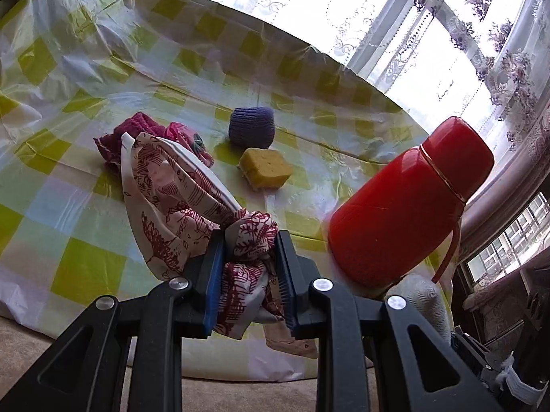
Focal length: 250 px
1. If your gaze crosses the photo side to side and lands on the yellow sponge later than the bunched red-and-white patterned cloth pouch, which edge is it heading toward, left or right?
Right
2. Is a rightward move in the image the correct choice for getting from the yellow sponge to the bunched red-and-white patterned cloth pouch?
No
